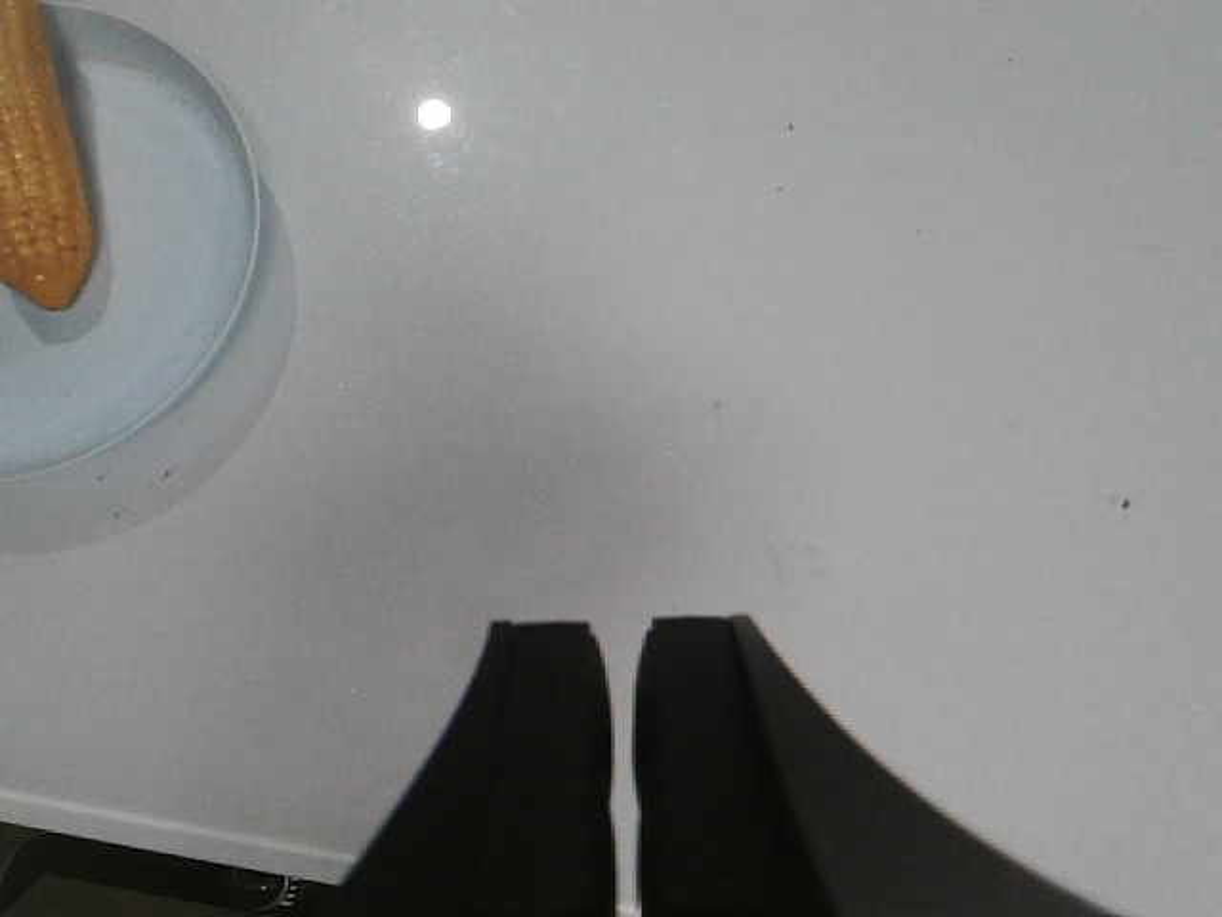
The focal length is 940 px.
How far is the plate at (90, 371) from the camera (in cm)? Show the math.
Actual size ≈ 16.0 cm
Edge pixels: (101, 449), (164, 44)
Apparent size = sqrt((164 - 101)^2 + (449 - 44)^2) = 410 px
Depth = focal length * actual size / apparent size = 940 * 16.0 / 410 = 36.7 cm
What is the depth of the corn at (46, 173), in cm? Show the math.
Actual size ≈ 9.6 cm
Edge pixels: (46, 41), (46, 308)
Apparent size = 308 - 41 = 267 px
Depth = focal length * actual size / apparent size = 940 * 9.6 / 267 = 33.8 cm
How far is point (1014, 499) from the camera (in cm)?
34.2
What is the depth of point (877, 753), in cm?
32.2
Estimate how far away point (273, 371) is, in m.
0.349
